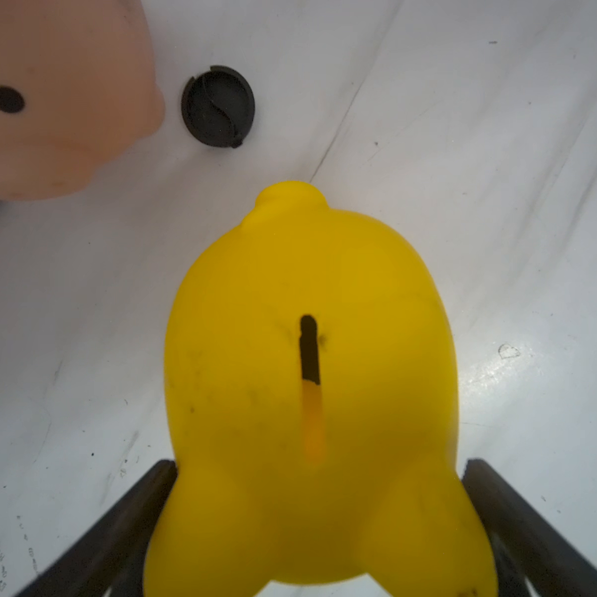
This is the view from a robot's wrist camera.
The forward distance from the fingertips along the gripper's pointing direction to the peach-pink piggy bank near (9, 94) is 1.8 in.
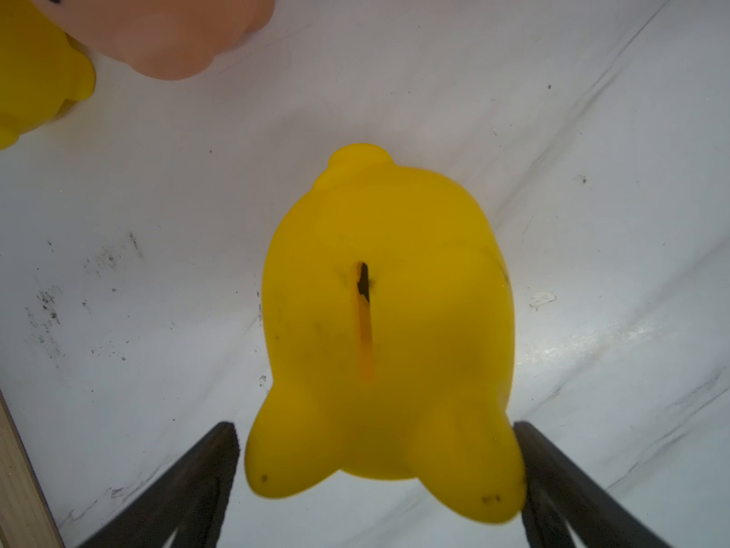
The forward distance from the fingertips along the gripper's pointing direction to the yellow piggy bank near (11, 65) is 4.6 in.
